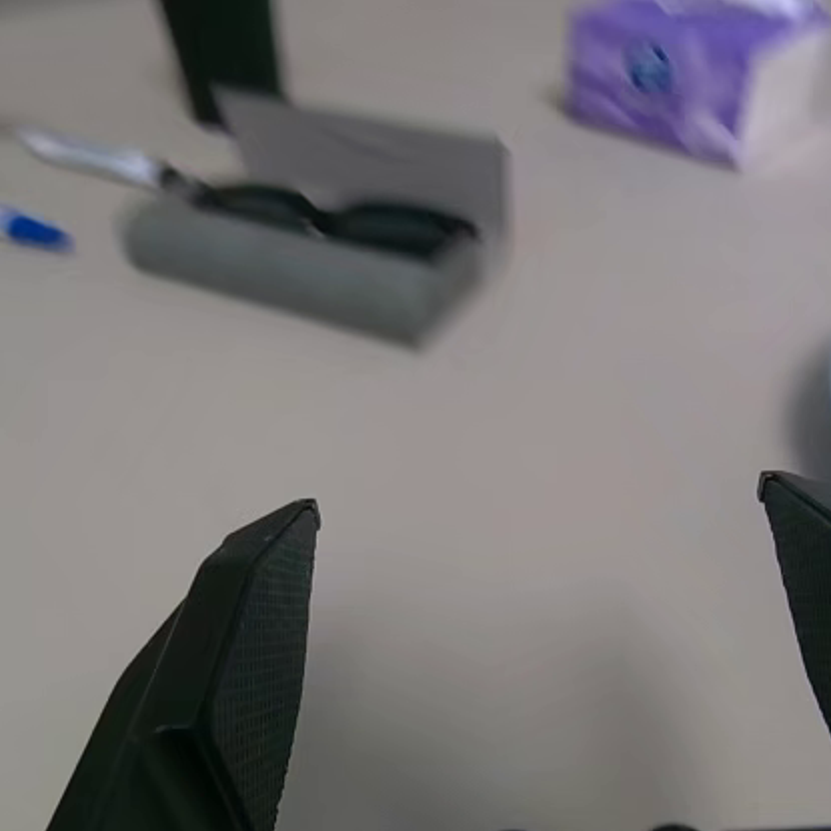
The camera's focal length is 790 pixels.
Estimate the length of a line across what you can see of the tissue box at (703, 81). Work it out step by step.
Physical size: about 14.5 cm
Endpoints: (569, 81), (815, 81)
Size in the image = 815 - 569 = 246 px
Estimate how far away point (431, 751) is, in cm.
19.2
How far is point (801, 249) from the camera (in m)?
0.375
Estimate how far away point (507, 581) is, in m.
0.230
